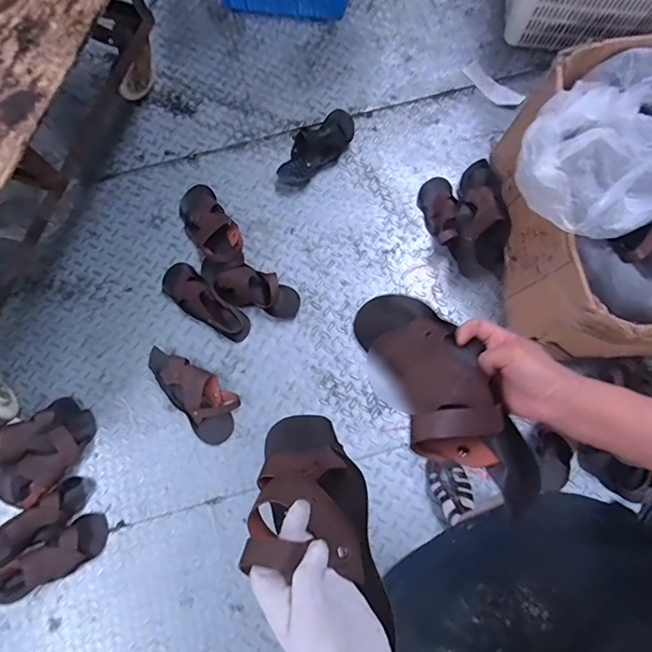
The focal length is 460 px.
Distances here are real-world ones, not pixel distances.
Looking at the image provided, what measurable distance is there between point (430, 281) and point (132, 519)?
0.948m

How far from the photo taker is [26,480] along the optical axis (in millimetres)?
1089

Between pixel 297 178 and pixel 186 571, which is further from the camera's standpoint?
pixel 297 178

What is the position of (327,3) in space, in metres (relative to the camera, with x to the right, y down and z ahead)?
(0.003, -0.945, 1.347)

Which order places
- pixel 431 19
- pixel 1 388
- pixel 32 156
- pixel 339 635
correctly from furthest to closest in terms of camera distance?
pixel 431 19 > pixel 1 388 > pixel 32 156 > pixel 339 635

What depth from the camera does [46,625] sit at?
1044 mm

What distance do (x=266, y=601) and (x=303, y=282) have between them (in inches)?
36.51

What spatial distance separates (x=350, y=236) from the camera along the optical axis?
1.263 metres

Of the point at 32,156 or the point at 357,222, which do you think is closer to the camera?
the point at 32,156

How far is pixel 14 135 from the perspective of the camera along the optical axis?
0.908 meters

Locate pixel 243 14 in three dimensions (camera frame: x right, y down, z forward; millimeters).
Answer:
(-256, -965, 1425)

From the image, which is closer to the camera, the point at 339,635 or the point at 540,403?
the point at 339,635

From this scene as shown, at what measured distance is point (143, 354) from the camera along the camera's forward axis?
1.186 metres

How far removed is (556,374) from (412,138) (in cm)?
108.5

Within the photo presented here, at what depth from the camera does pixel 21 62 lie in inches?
37.14

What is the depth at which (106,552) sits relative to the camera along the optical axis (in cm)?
107.2

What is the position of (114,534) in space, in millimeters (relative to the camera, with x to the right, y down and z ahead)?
(-496, 489, 1079)

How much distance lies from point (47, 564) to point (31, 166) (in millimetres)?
894

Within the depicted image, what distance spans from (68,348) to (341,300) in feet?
2.370

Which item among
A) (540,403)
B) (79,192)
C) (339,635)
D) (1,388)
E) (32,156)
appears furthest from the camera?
(79,192)

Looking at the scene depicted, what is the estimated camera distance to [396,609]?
2.093 feet

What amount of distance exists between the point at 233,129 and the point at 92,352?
2.427ft

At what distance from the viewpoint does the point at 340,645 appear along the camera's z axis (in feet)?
1.086
